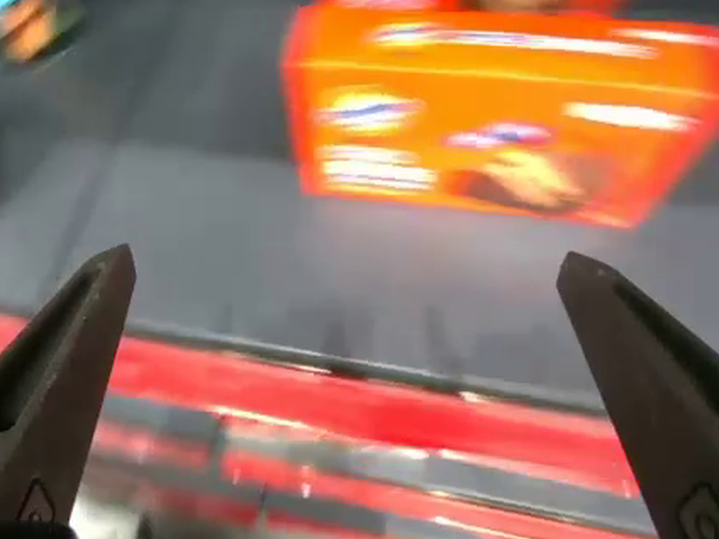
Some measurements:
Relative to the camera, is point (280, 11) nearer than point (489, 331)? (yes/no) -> no
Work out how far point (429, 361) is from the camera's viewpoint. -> 28.8 cm
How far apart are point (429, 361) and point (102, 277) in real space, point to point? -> 20.9 cm
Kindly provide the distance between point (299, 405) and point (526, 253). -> 14.9 cm
